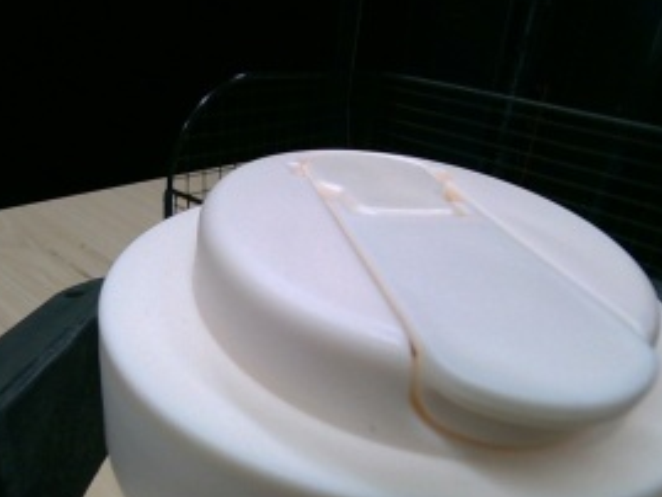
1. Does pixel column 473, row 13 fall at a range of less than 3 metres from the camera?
yes
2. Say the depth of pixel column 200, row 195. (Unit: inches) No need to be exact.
approx. 24 inches
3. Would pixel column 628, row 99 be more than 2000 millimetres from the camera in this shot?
no
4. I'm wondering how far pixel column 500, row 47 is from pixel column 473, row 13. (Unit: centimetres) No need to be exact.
approx. 13 centimetres
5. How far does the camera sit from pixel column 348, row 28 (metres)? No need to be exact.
approx. 1.56 metres
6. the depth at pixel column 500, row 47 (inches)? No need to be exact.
approx. 59 inches
